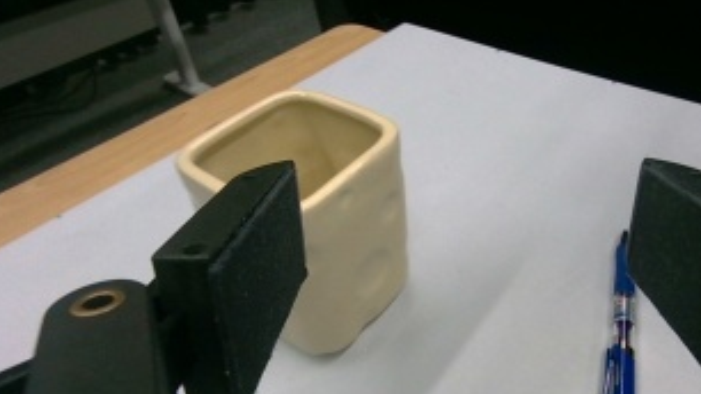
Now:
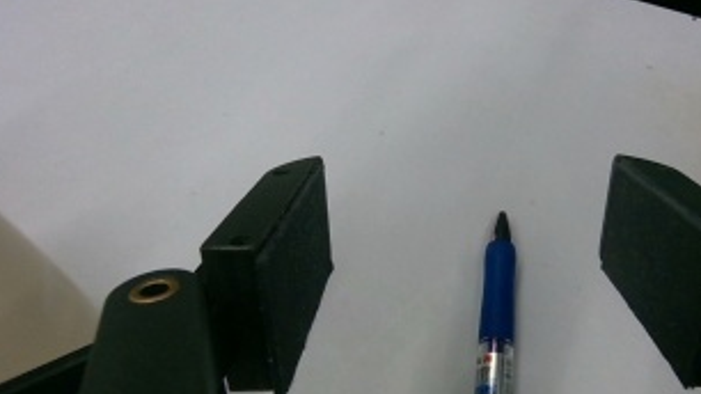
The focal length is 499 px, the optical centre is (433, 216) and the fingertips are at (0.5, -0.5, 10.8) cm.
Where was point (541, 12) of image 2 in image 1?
[645, 114]
